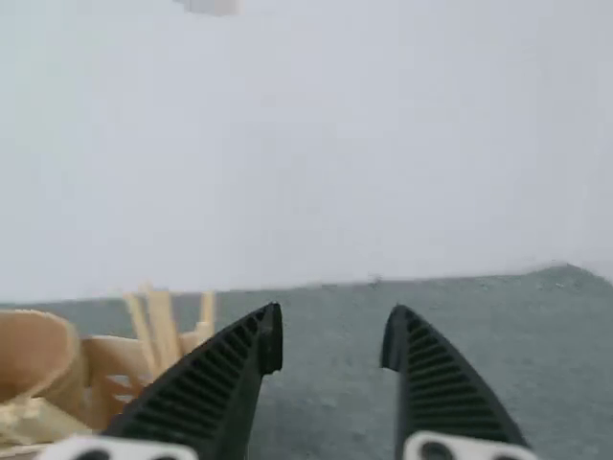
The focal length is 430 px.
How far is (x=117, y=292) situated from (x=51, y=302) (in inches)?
3.39

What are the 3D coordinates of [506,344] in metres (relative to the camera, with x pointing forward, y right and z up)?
(0.442, 0.207, -0.118)

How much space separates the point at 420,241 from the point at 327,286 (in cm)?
14.6

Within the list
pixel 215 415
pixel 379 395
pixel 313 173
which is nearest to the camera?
pixel 215 415

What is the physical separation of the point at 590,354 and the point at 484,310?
10.6cm

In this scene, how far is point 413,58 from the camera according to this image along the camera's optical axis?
49.1cm

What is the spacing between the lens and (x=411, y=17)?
1.559ft

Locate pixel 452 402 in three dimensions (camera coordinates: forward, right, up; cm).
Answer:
(8.6, 3.0, -3.4)

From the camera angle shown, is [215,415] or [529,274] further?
[529,274]

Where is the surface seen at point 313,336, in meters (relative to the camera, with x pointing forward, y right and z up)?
(0.458, 0.012, -0.115)

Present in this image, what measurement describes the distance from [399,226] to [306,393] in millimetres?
265

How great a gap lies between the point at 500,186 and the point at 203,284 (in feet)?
1.349

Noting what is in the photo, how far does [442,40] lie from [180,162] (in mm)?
333

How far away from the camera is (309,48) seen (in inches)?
18.92

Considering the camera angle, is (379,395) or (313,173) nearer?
(379,395)

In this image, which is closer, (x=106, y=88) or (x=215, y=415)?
(x=215, y=415)

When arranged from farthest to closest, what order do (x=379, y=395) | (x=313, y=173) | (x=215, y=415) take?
(x=313, y=173) → (x=379, y=395) → (x=215, y=415)

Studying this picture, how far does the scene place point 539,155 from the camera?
0.544m

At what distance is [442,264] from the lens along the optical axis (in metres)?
0.597

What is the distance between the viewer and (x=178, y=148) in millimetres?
518

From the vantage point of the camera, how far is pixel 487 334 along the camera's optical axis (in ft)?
1.494

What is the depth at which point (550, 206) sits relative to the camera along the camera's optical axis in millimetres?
570

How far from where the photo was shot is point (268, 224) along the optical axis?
564 millimetres
